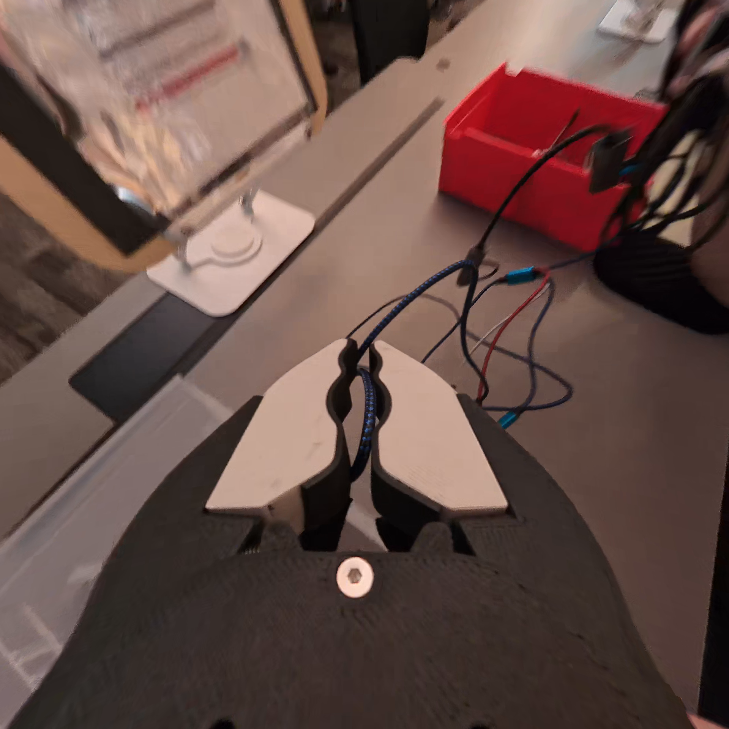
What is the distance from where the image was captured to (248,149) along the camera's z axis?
32.4 centimetres

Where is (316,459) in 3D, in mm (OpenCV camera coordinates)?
(-12, 23, 75)

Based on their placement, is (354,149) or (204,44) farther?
(354,149)

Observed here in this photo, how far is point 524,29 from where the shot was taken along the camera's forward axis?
853 millimetres

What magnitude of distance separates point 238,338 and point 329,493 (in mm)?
373

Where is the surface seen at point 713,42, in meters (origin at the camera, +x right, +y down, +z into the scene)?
(0.199, -0.184, 0.174)

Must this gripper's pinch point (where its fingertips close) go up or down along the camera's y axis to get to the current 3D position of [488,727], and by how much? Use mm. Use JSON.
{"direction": "down", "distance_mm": 53}

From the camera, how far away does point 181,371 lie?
38.2cm

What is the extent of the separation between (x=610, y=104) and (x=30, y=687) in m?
0.891

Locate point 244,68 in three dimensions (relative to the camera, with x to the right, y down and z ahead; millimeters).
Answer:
(-117, -290, 300)

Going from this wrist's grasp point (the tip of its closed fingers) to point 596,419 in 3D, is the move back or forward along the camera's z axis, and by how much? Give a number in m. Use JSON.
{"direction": "forward", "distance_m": 0.211}

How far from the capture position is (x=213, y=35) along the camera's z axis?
0.273 metres

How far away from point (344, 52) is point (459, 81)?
2.275 meters

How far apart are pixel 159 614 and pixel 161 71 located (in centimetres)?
37.5

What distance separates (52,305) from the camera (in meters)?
1.312

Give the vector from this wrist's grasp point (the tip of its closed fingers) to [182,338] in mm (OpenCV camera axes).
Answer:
(-239, -24, 258)

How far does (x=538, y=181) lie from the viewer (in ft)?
1.380

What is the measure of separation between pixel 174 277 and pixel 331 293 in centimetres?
22.8

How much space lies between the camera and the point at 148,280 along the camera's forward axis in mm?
444

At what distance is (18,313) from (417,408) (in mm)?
1925

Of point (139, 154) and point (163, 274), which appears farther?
point (163, 274)

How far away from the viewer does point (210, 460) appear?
0.244ft

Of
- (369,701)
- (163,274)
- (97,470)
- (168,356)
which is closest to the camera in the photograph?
(369,701)

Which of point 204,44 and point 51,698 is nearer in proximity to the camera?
point 51,698

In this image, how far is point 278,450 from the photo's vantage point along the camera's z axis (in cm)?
7.7

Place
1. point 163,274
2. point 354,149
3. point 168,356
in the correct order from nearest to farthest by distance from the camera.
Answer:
1. point 168,356
2. point 163,274
3. point 354,149

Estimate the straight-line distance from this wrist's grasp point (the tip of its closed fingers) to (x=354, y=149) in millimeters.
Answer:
584
